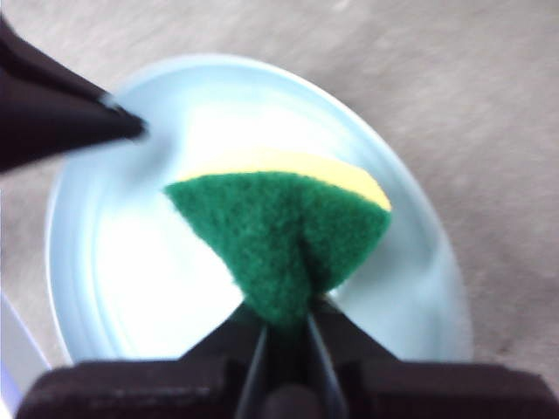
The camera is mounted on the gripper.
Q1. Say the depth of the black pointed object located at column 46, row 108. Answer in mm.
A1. 198

